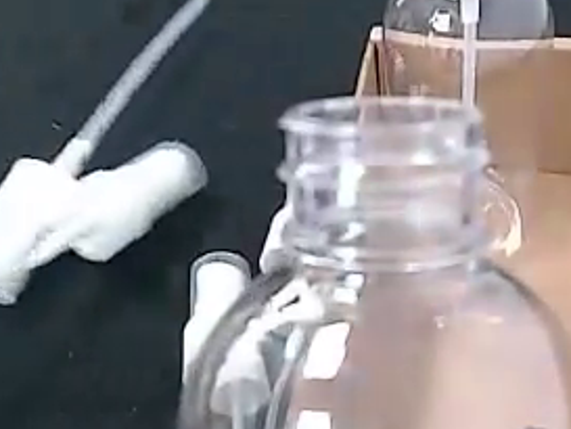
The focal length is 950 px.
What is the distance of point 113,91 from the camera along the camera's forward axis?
34.7 cm

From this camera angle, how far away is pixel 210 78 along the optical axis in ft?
1.119

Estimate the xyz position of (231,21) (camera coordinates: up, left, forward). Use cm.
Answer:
(6.9, 1.9, 35.3)

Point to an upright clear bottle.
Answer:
[385,237]

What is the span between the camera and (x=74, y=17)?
36.7 cm

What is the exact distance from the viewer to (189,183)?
0.307 m

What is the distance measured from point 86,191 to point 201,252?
38mm

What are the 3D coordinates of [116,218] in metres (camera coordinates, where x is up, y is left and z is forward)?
(-0.002, 0.050, 0.294)

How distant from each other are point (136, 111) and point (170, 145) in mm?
38

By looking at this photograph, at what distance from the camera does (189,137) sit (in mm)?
332

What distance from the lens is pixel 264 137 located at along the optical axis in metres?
0.325

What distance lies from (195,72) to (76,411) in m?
0.135

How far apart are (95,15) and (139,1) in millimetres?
17

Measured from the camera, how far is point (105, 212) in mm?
294

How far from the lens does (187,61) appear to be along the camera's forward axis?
1.150 ft
